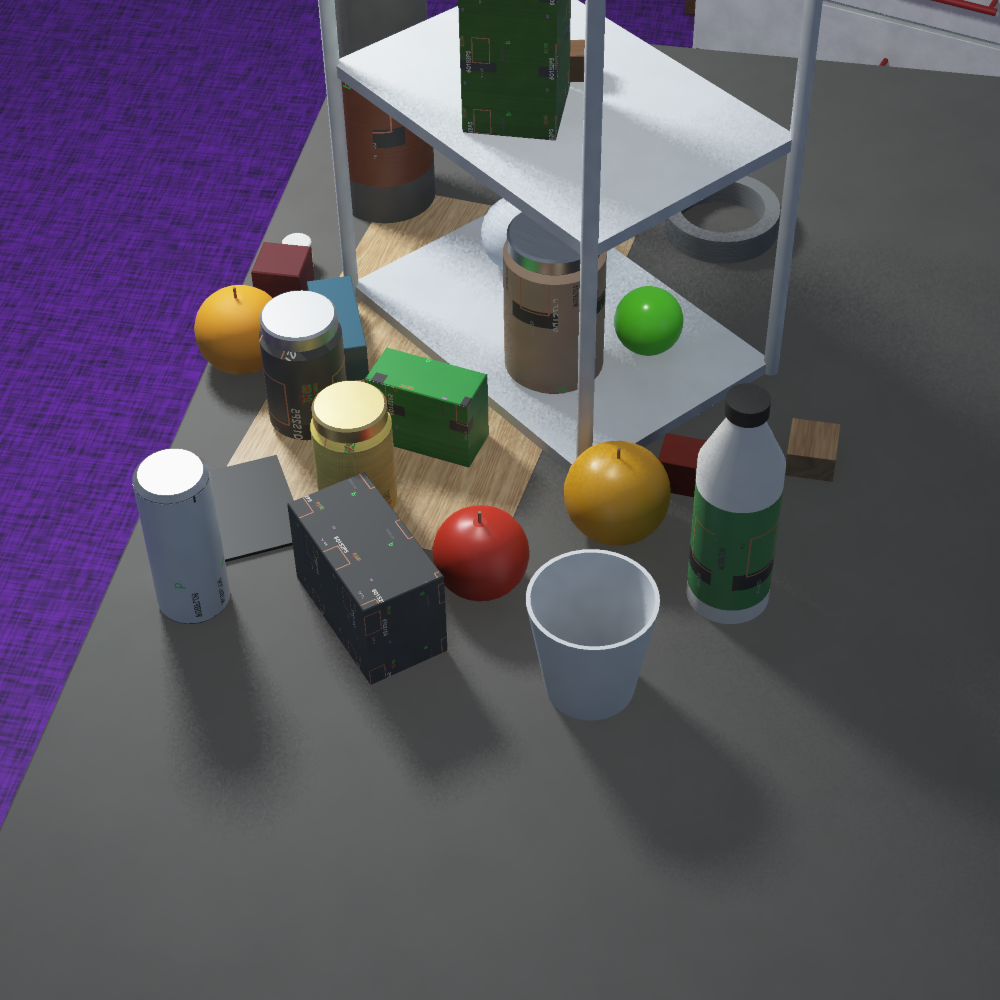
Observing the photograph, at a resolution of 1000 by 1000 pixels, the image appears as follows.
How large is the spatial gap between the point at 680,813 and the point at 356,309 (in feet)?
1.76

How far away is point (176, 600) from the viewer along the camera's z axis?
1.38 metres

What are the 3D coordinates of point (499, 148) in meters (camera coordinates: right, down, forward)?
(0.000, -0.259, 1.414)

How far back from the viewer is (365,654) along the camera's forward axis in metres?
1.34

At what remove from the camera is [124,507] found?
8.263 feet

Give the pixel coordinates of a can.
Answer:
(182, 535)

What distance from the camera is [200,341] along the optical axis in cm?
155.9

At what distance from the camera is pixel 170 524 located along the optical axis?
4.337 ft

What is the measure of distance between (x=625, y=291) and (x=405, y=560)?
0.42m

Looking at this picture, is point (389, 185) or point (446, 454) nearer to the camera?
point (446, 454)

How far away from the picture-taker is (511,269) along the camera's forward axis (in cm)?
147.7

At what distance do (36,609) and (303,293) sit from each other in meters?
1.04

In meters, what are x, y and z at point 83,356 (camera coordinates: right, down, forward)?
(-0.591, -0.204, 2.729)

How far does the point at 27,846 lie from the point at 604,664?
400 mm

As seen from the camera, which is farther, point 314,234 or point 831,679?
point 314,234

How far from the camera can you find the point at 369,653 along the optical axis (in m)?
1.34

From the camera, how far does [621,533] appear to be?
4.634ft

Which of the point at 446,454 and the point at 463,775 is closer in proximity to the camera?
the point at 463,775

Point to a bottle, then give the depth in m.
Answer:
(736,511), 1.312 m
